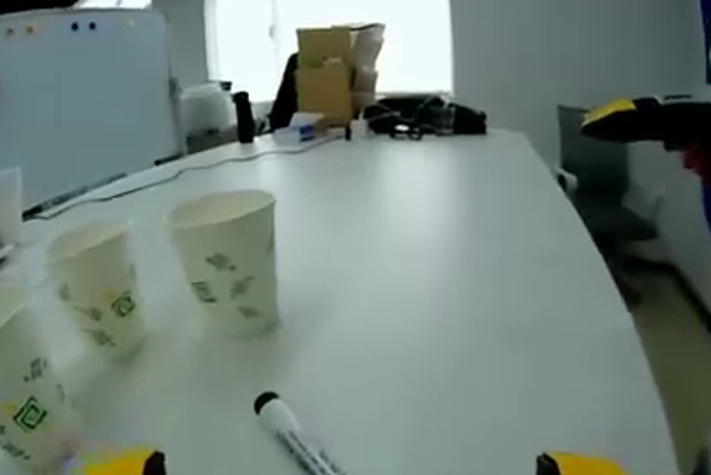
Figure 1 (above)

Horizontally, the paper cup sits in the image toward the left.
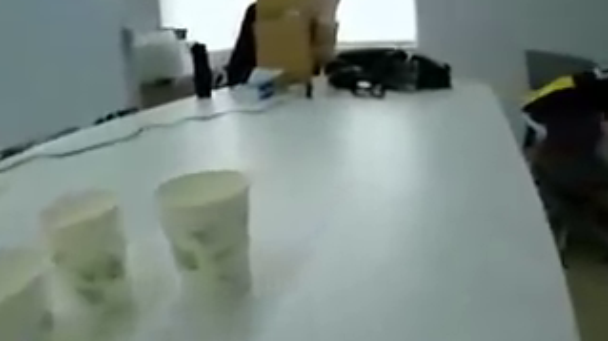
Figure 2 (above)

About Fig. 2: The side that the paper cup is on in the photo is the left.
